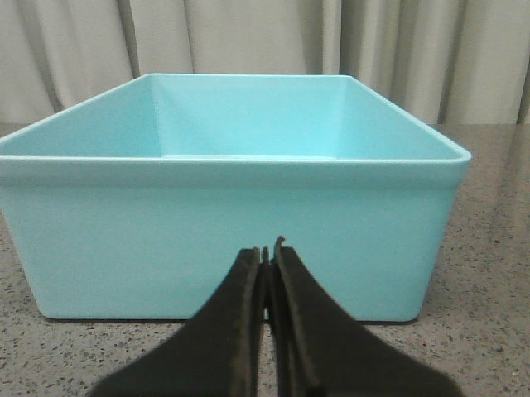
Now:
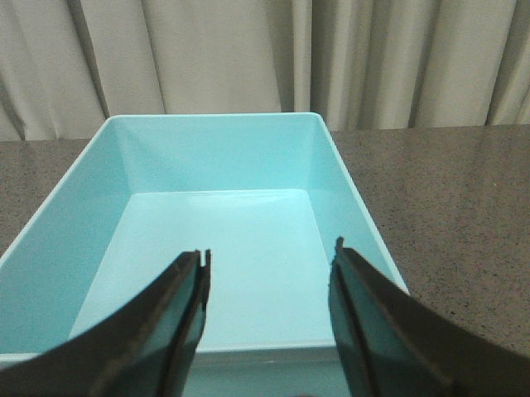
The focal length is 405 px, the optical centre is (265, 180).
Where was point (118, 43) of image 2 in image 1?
[158, 27]
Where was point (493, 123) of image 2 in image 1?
[526, 122]
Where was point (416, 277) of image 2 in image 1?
[457, 220]
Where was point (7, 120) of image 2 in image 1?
[46, 102]
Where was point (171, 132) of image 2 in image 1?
[205, 92]
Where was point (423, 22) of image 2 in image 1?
[450, 19]
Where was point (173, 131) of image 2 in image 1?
[207, 90]
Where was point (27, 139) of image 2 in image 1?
hidden
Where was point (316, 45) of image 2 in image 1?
[345, 41]
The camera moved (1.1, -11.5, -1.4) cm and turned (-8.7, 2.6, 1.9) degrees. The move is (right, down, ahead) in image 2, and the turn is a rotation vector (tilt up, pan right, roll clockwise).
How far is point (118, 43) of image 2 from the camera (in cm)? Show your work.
Match in image 1: (158, 27)
Lens distortion: small
Corrected for the turn = (158, 27) rotated by (8.7, -2.6, -1.9) degrees = (123, -47)
Parallax in y = -47 - 43 = -90 px
Pixels from centre = -47 - 180 = -227 px
Depth = (focal length * move down - pixels from centre * move ahead) / parallax = (405 * (-11.5) - (-227) * (-1.4)) / (-90) = (-4657.5 - 317.8) / (-90) = -4975.3 / (-90) = 55.3 cm
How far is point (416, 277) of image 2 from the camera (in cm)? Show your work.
Match in image 1: (457, 220)
Lens distortion: small
Corrected for the turn = (457, 220) rotated by (8.7, -2.6, -1.9) degrees = (435, 152)
Parallax in y = 152 - 277 = -125 px
Pixels from centre = 152 - 180 = -28 px
Depth = (focal length * move down - pixels from centre * move ahead) / parallax = (405 * (-11.5) - (-28) * (-1.4)) / (-125) = (-4657.5 - 39.2) / (-125) = -4696.7 / (-125) = 37.6 cm
